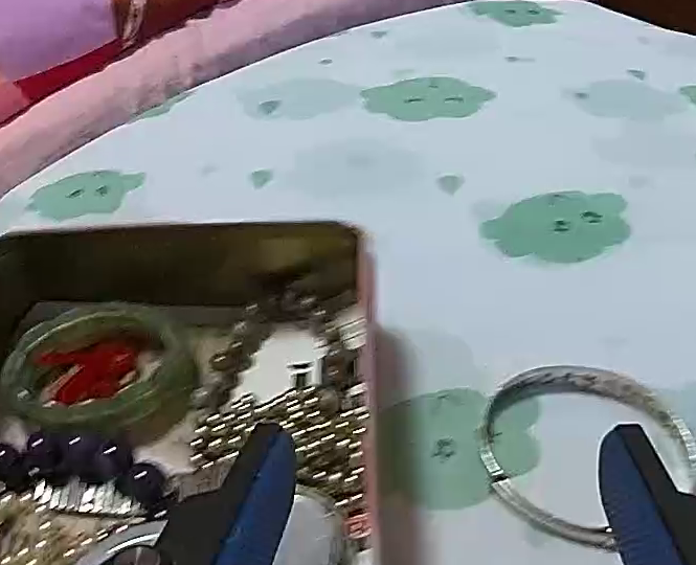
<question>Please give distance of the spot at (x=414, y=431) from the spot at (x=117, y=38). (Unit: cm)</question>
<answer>approx. 77.3 centimeters</answer>
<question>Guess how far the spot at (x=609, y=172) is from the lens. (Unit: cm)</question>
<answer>approx. 27.9 centimeters</answer>
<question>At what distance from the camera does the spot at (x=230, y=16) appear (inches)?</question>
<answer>approx. 34.6 inches</answer>
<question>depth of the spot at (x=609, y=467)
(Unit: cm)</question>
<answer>approx. 10.9 centimeters</answer>
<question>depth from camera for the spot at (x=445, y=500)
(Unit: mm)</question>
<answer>approx. 183 millimeters</answer>
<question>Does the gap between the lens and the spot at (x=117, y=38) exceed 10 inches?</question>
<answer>yes</answer>
